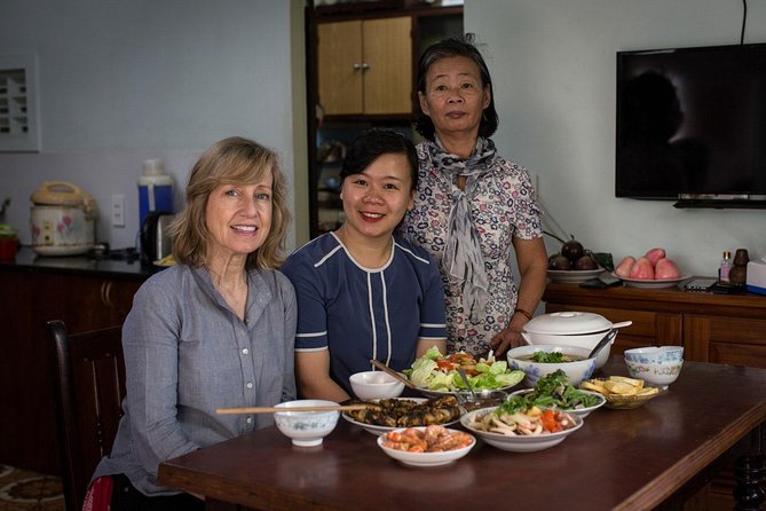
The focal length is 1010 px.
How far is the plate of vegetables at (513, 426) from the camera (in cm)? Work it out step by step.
Endpoints: (460, 422), (583, 424)
True size ≈ 21.0 cm
Size in the image = √((583 - 460)² + (424 - 422)²) = 123 px
Depth = focal length × true size / size in the image = 1010 × 21.0 / 123 = 172.4 cm
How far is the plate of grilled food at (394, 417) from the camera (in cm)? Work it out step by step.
Endpoints: (345, 419), (459, 405)
True size ≈ 20.8 cm
Size in the image = √((459 - 345)² + (419 - 405)²) = 115 px
Depth = focal length × true size / size in the image = 1010 × 20.8 / 115 = 182.7 cm
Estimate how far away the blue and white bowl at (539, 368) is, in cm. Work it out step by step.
Endpoints: (509, 366), (596, 364)
True size ≈ 18.1 cm
Size in the image = √((596 - 509)² + (366 - 364)²) = 87 px
Depth = focal length × true size / size in the image = 1010 × 18.1 / 87 = 210.1 cm
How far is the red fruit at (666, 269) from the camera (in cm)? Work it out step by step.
Endpoints: (654, 274), (681, 274)
True size ≈ 9.2 cm
Size in the image = 681 - 654 = 27 px
Depth = focal length × true size / size in the image = 1010 × 9.2 / 27 = 344.1 cm
